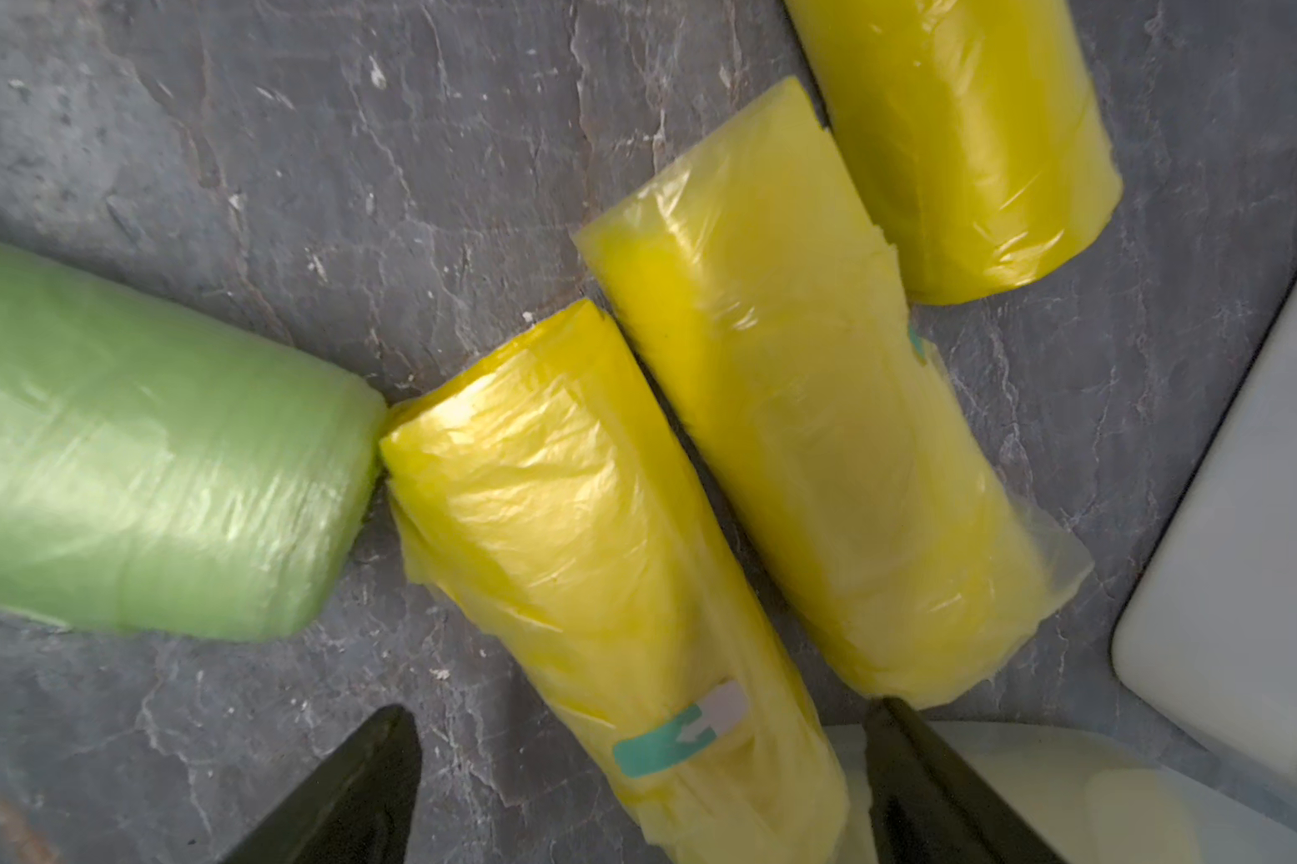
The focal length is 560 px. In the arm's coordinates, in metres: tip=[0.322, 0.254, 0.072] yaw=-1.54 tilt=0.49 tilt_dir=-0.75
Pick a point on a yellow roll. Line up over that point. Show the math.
Yellow roll: pixel (609, 605)
Where the gripper would land: (599, 675)
Error right in the image ~ 0.001 m
Error up in the image ~ 0.015 m
Image right, in the arm's axes = (cos(yaw), sin(yaw)) = (cos(-1.54), sin(-1.54)) = (0.031, -1.000)
Image up, in the arm's axes = (-sin(yaw), cos(yaw)) = (1.000, 0.031)
Move = error right * image right + error up * image up = 0.001 * (0.031, -1.000) + 0.015 * (1.000, 0.031) = (0.015, -0.001) m
Target = tip + move = (0.322, 0.254) + (0.015, -0.001) = (0.337, 0.253) m
Distance to move = sqrt(0.015**2 + (-0.001)**2) = 0.015 m
Already lined up (within 0.02 m)? 0.015 < 0.02, so yes
